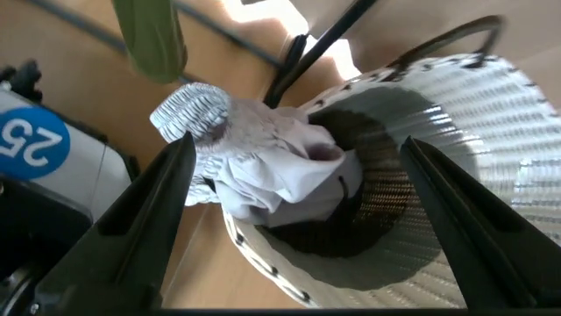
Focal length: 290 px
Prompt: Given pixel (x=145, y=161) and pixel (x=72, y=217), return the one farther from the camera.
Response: Pixel (x=145, y=161)

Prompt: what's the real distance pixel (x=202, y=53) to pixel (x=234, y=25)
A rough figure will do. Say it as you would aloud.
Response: Ten centimetres

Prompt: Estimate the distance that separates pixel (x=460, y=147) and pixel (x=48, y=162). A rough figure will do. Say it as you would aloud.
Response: Sixty-nine centimetres

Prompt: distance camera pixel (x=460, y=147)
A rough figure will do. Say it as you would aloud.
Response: Fifty-three centimetres

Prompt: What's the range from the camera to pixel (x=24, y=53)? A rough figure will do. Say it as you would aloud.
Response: Fifty-seven centimetres

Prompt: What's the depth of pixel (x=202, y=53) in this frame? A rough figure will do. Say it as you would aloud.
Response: Sixty-five centimetres

